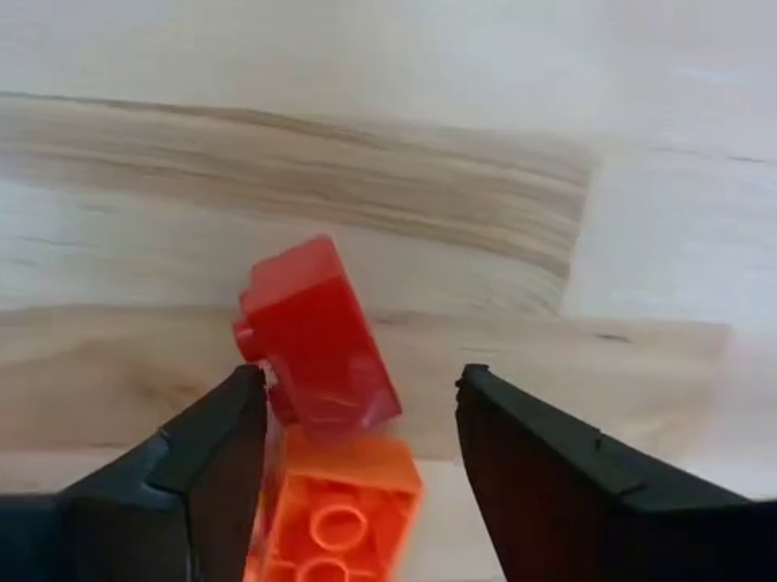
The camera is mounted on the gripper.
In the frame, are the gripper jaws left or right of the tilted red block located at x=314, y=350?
right
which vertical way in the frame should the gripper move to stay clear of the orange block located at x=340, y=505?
up
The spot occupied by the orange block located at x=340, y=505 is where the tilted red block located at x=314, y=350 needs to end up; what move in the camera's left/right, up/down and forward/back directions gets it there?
right by 0.6 cm, down by 3.6 cm, forward by 1.2 cm
